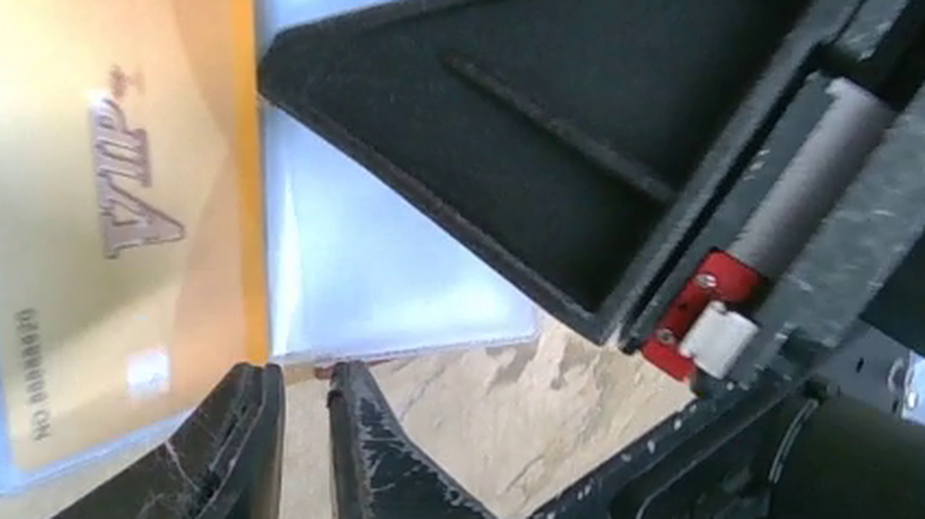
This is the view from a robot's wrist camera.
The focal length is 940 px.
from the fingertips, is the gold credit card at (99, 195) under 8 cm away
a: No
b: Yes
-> b
